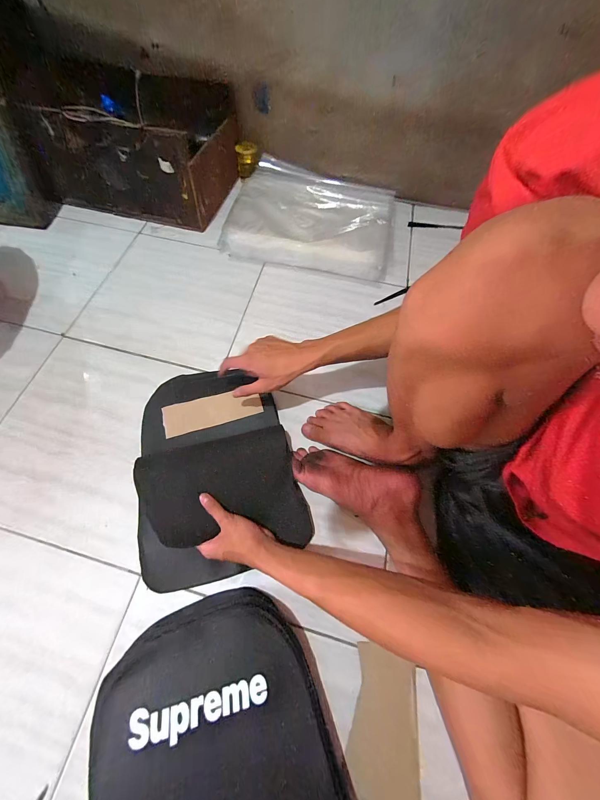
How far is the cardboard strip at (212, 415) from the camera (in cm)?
57.5
